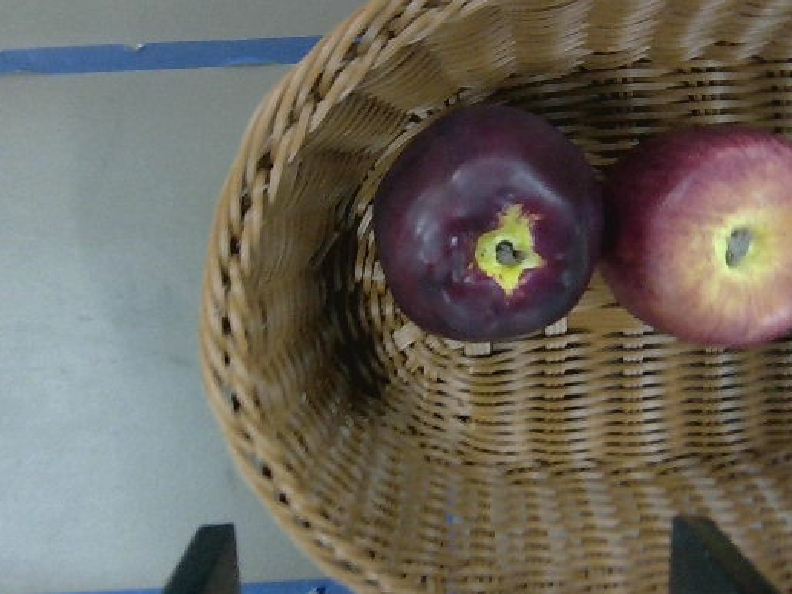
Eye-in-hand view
Sideways adjustment for the red apple located at (725, 245)?
(1) 0.09 meters right (2) 0.09 meters left
Answer: 1
Say the depth of the basket located at (487, 487).
(1) 0.48 meters (2) 0.30 meters
Answer: 2
What planar move lines the claw up with the maroon apple located at (487, 207), no forward motion?
(1) 0.02 meters right, 0.07 meters down (2) 0.02 meters right, 0.07 meters up
Answer: 2
In the approach direction, what's the distance between the fingertips and the red apple located at (725, 245)?
(1) 0.04 meters (2) 0.14 meters (3) 0.07 meters
Answer: 3
What depth does the camera see the maroon apple located at (487, 207) at?
(1) 0.14 meters (2) 0.22 meters (3) 0.08 meters (4) 0.05 meters
Answer: 2
The red apple located at (725, 245) - up or down from the tool axis in the wrist image?
(1) down (2) up
Answer: 2
